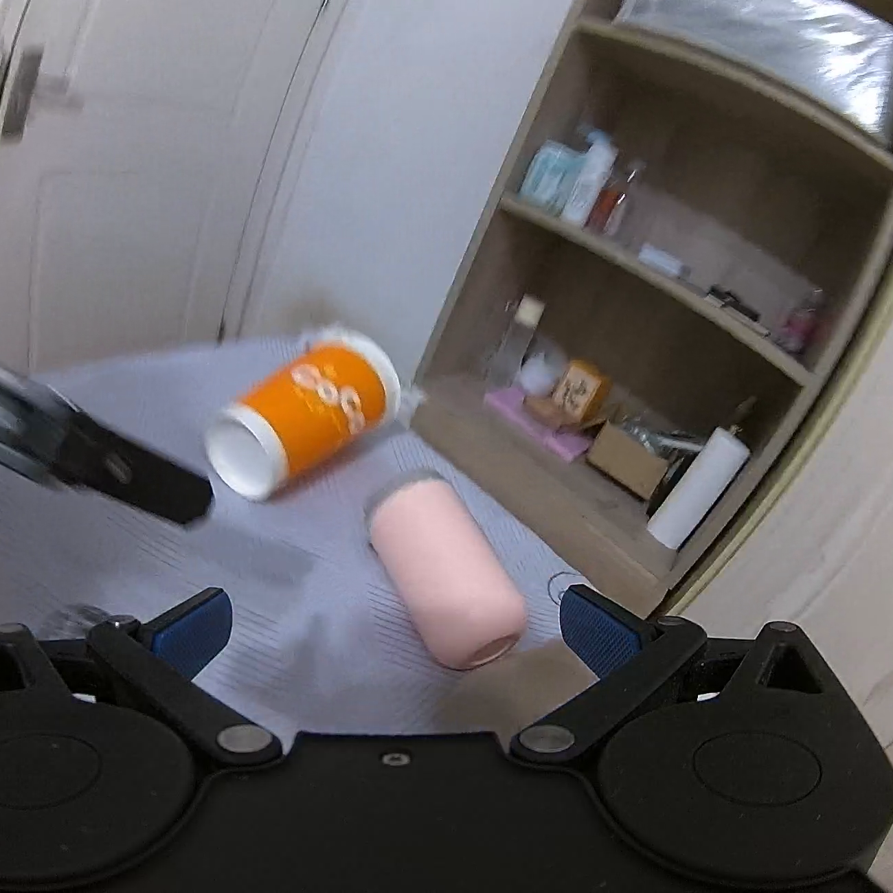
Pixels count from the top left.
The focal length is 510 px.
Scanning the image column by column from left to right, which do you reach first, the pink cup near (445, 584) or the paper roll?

the pink cup

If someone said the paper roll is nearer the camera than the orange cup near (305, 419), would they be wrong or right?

wrong

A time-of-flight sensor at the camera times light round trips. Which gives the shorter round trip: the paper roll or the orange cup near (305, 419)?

the orange cup

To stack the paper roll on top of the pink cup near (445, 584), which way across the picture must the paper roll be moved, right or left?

left

